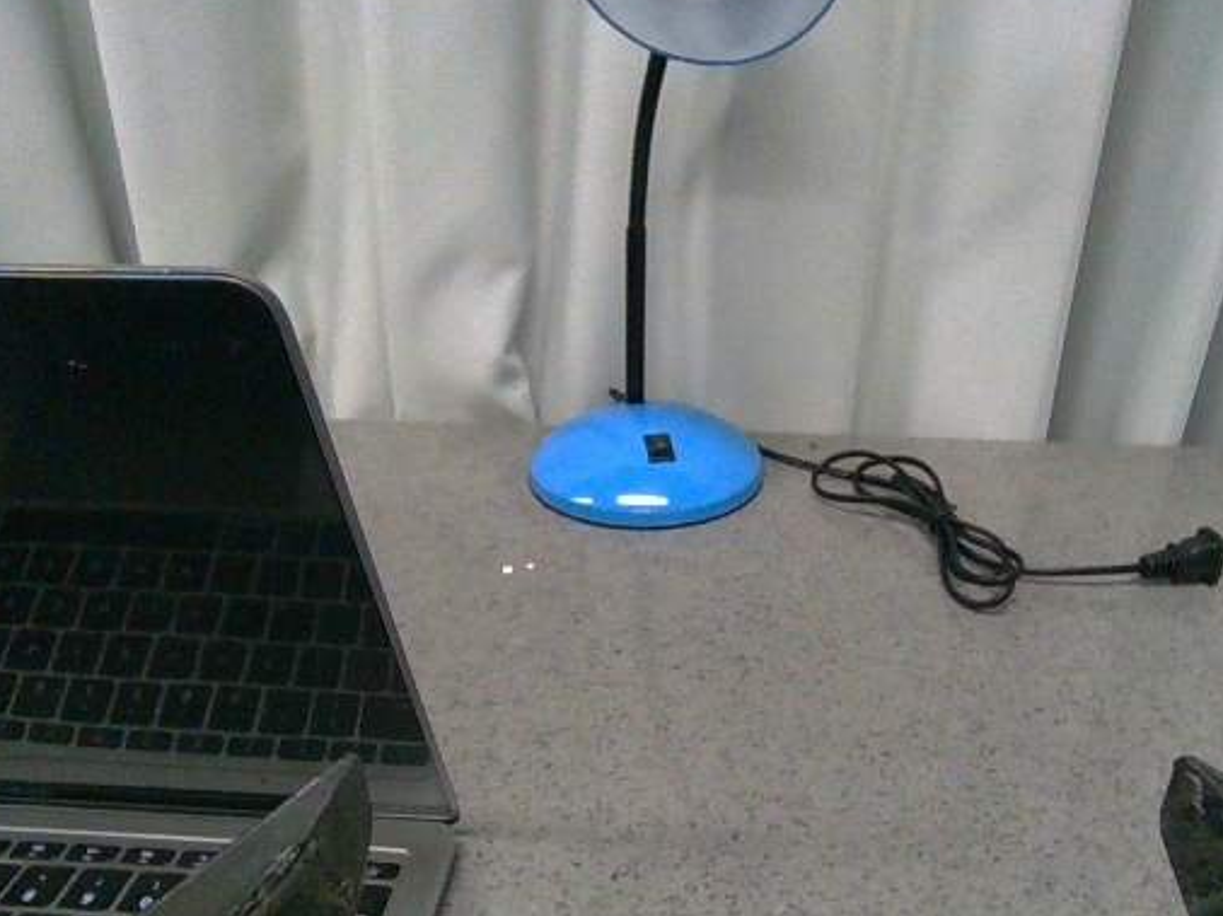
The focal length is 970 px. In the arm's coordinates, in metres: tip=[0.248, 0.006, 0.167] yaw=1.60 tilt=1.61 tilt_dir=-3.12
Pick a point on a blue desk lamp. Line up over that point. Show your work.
Blue desk lamp: pixel (646, 462)
Spot straight below the gripper: below the picture
Error right in the picture ≈ -0.023 m
Error up in the picture ≈ 0.427 m
Picture right, in the arm's axes = (cos(yaw), sin(yaw)) = (cos(1.60), sin(1.60)) = (-0.029, 1.000)
Picture up, in the arm's axes = (-sin(yaw), cos(yaw)) = (-1.000, -0.029)
Move = error right × picture right + error up × picture up = -0.023 × (-0.029, 1.000) + 0.427 × (-1.000, -0.029) = (-0.426, -0.035) m
New position = tip + move = (0.248, 0.006) + (-0.426, -0.035) = (-0.178, -0.029) m
Distance to move = √((-0.426)² + (-0.035)²) = 0.427 m
Lined up before the move (within 0.02 m)? 0.427 ≥ 0.02, so no
